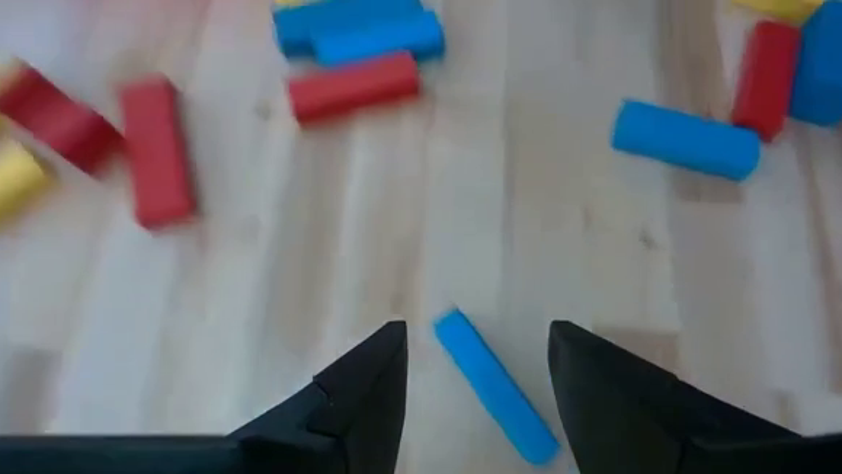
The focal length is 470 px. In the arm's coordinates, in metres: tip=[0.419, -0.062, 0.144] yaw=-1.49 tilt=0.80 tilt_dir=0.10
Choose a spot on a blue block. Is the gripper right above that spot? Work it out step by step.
Blue block: at (508, 406)
Spot straight below the gripper: (460, 422)
Offset right in the image ≈ 0.019 m
Offset up in the image ≈ 0.004 m
Image right, in the arm's axes = (cos(yaw), sin(yaw)) = (cos(-1.49), sin(-1.49)) = (0.081, -0.997)
Image up, in the arm's axes = (-sin(yaw), cos(yaw)) = (0.997, 0.081)
Move = offset right × image right + offset up × image up = 0.019 × (0.081, -0.997) + 0.004 × (0.997, 0.081) = (0.006, -0.019) m
Goal = tip + move = (0.419, -0.062) + (0.006, -0.019) = (0.425, -0.081) m
Distance to move = √(0.006² + (-0.019)²) = 0.01992 m
Lined up (within 0.02 m)? 0.01992 < 0.02, so yes
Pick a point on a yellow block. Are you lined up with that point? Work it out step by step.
Yellow block: at (10, 179)
Spot straight below the gripper: (460, 422)
Offset right in the image ≈ -0.242 m
Offset up in the image ≈ 0.122 m
Image right, in the arm's axes = (cos(yaw), sin(yaw)) = (cos(-1.49), sin(-1.49)) = (0.081, -0.997)
Image up, in the arm's axes = (-sin(yaw), cos(yaw)) = (0.997, 0.081)
Move = offset right × image right + offset up × image up = -0.242 × (0.081, -0.997) + 0.122 × (0.997, 0.081) = (0.102, 0.251) m
Goal = tip + move = (0.419, -0.062) + (0.102, 0.251) = (0.521, 0.189) m
Distance to move = √(0.102² + 0.251²) = 0.271 m
Lined up (within 0.02 m)? 0.271 ≥ 0.02, so no
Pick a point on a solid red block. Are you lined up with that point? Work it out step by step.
Solid red block: at (165, 205)
Spot straight below the gripper: (460, 422)
Offset right in the image ≈ -0.155 m
Offset up in the image ≈ 0.107 m
Image right, in the arm's axes = (cos(yaw), sin(yaw)) = (cos(-1.49), sin(-1.49)) = (0.081, -0.997)
Image up, in the arm's axes = (-sin(yaw), cos(yaw)) = (0.997, 0.081)
Move = offset right × image right + offset up × image up = -0.155 × (0.081, -0.997) + 0.107 × (0.997, 0.081) = (0.094, 0.163) m
Goal = tip + move = (0.419, -0.062) + (0.094, 0.163) = (0.513, 0.101) m
Distance to move = √(0.094² + 0.163²) = 0.188 m
Lined up (within 0.02 m)? 0.188 ≥ 0.02, so no
